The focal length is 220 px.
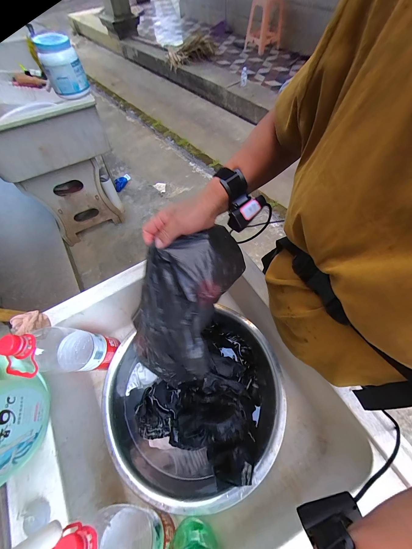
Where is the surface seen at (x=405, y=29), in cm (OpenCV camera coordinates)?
(13.2, -16.2, 14.4)

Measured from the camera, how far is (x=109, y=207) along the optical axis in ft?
4.978

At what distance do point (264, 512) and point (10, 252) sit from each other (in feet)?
6.408

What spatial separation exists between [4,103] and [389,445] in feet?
6.644

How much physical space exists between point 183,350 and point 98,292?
331 millimetres

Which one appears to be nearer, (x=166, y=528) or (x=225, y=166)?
(x=225, y=166)

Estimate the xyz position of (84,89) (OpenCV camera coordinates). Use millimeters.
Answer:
(-507, -772, 905)

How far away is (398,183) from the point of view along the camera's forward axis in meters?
0.158

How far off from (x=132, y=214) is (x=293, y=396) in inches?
61.69

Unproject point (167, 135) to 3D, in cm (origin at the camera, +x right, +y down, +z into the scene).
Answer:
(-41.0, -148.7, 232.9)

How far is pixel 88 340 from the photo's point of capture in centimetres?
47.3

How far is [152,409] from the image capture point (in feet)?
1.754

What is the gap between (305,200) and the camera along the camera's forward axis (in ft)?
0.732

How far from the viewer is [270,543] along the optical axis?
14.03 inches

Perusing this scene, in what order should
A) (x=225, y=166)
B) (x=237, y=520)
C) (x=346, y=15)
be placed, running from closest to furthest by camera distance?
(x=346, y=15) → (x=225, y=166) → (x=237, y=520)

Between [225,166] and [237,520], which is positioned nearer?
[225,166]

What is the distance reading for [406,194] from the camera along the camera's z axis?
0.506 ft

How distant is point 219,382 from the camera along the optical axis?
0.526m

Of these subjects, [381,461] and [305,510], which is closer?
[305,510]

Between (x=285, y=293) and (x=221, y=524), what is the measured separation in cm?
50.3

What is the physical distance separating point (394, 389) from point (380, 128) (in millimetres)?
319

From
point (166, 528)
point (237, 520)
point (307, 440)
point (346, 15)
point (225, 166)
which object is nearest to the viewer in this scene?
point (346, 15)

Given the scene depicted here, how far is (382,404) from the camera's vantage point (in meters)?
0.312
